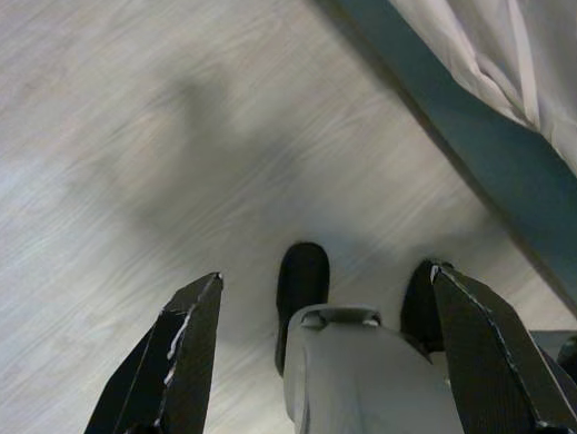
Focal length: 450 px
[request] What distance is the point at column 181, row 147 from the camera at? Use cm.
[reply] 62.4 centimeters.
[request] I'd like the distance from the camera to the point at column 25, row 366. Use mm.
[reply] 622 millimeters.
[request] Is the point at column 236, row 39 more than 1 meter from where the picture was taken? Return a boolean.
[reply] False
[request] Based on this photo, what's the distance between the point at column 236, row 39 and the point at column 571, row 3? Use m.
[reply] 0.453 meters.
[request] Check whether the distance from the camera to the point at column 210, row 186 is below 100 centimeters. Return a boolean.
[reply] True
